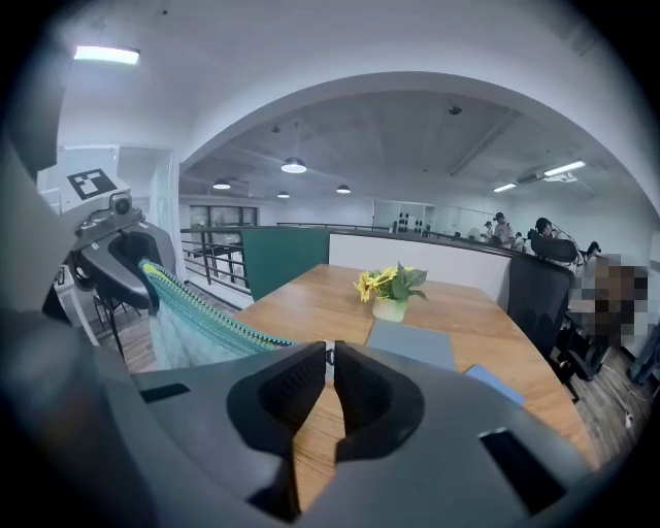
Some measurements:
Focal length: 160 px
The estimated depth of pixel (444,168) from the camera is 374.4 centimetres.
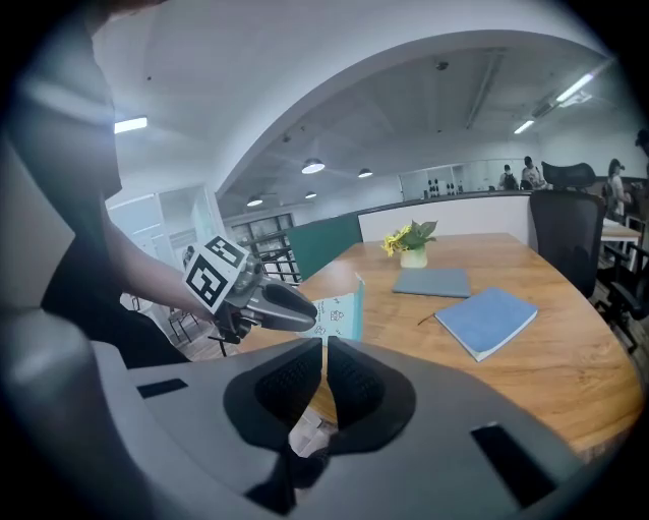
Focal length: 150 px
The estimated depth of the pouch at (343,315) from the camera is 32.9 centimetres.
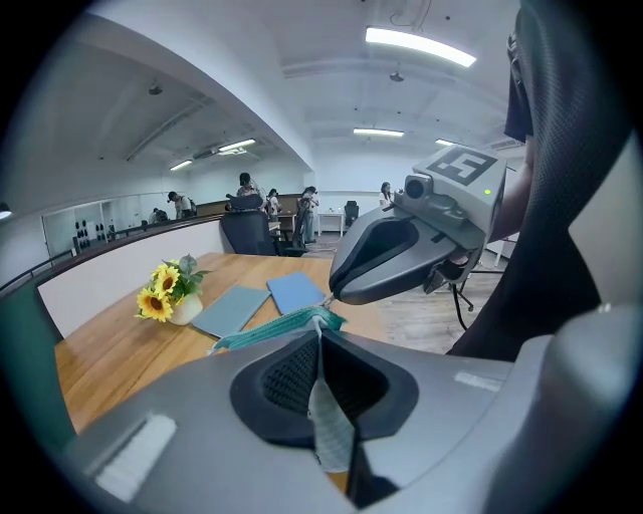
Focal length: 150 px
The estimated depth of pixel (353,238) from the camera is 14.0 centimetres.
